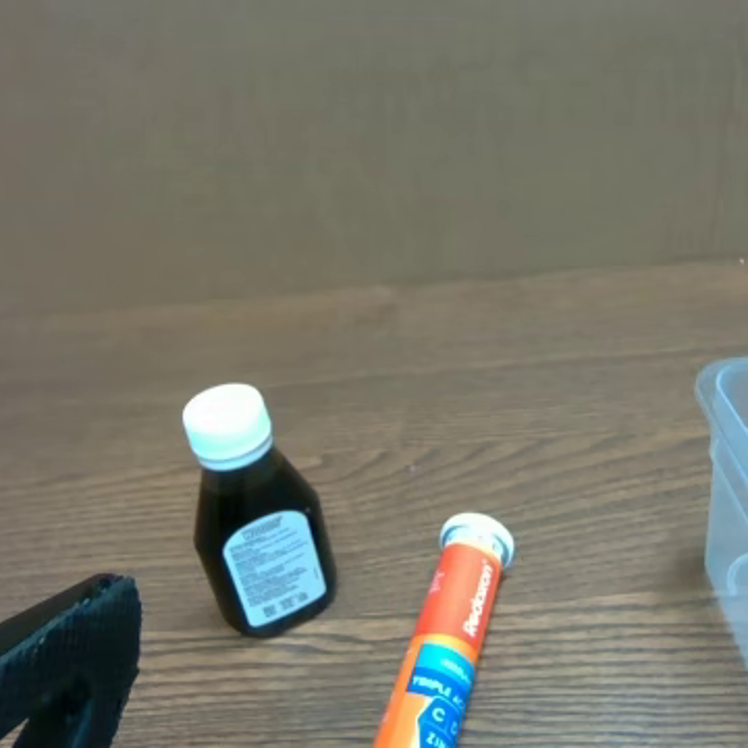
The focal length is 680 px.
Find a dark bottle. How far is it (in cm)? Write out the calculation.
Location: (260, 530)
Opposite edges: (196, 523), (315, 493)
Size in the image = √((315 − 196)² + (523 − 493)²) = 123 px
Actual size ≈ 4.7 cm
Depth = focal length × actual size ÷ size in the image = 680 × 4.7 ÷ 123 = 26.0 cm
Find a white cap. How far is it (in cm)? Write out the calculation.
Location: (229, 424)
Opposite edges: (215, 386), (241, 465)
Size in the image = √((241 − 215)² + (465 − 386)²) = 83 px
Actual size ≈ 3.3 cm
Depth = focal length × actual size ÷ size in the image = 680 × 3.3 ÷ 83 = 27.0 cm
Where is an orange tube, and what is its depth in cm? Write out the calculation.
Location: (437, 678)
Opposite edges: (415, 626), (481, 647)
Size in the image = √((481 − 415)² + (647 − 626)²) = 69 px
Actual size ≈ 2.6 cm
Depth = focal length × actual size ÷ size in the image = 680 × 2.6 ÷ 69 = 25.6 cm
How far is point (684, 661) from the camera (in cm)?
26.8
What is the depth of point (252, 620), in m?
0.29
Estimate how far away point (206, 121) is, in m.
0.54
